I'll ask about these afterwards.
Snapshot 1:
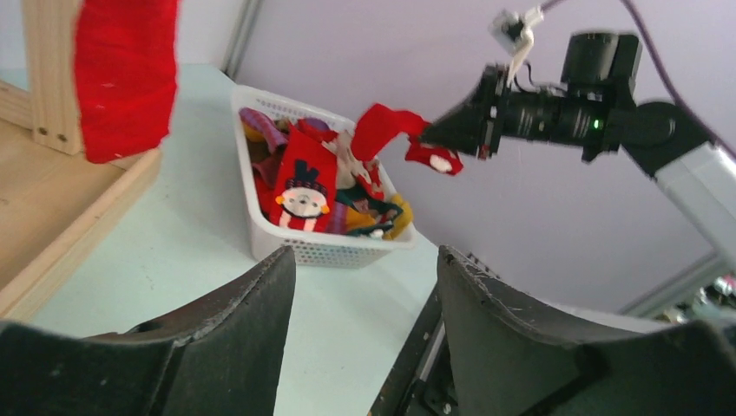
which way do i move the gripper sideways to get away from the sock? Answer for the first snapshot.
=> right
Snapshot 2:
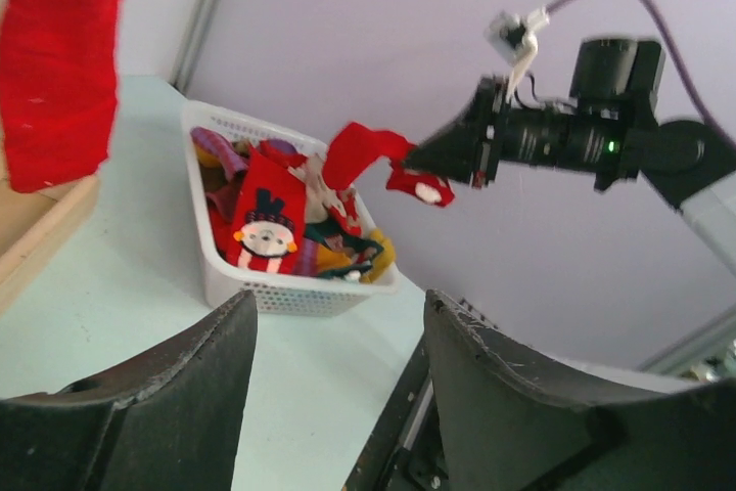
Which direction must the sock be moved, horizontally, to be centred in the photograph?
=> right
